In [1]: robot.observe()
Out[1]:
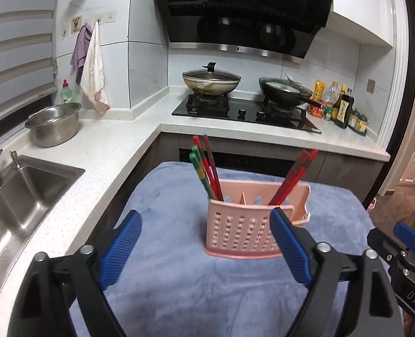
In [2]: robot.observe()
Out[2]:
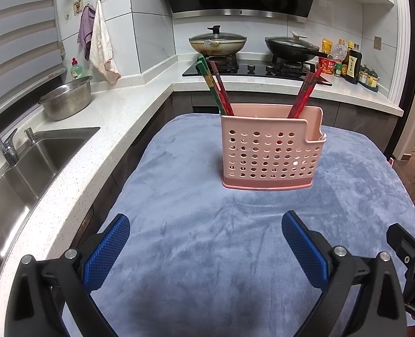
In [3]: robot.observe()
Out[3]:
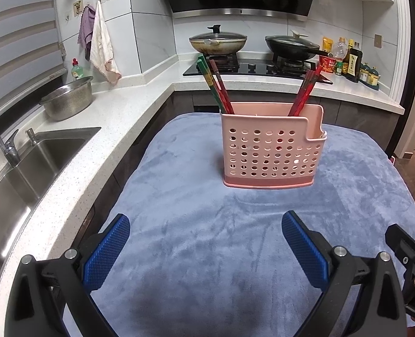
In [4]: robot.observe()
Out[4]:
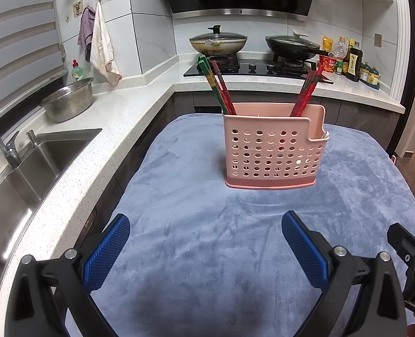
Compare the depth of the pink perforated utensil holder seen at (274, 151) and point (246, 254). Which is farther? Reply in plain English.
Looks like the pink perforated utensil holder seen at (274, 151).
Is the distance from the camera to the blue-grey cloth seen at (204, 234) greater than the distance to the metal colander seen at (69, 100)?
No
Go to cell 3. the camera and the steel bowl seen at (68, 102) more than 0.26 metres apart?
Yes
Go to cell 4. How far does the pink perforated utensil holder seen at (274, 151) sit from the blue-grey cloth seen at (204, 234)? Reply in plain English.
Around 0.172 metres, point to point.
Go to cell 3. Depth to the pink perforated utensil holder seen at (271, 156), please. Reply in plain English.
I'd say 0.296 metres.
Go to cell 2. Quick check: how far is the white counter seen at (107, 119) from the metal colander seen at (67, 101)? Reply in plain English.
About 0.246 metres apart.
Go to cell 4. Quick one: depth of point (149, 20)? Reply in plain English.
The depth is 0.679 metres.
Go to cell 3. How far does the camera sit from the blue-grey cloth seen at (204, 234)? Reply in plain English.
Estimated at 0.277 metres.
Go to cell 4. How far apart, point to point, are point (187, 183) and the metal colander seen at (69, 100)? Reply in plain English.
0.584 metres
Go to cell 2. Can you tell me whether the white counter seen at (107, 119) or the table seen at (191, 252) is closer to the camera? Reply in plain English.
Closer: the table
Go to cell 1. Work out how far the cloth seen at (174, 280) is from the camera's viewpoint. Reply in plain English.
It's about 0.290 metres away.
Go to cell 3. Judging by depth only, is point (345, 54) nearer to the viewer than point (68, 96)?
No
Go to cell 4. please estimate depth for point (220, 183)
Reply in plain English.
It's about 0.361 metres away.
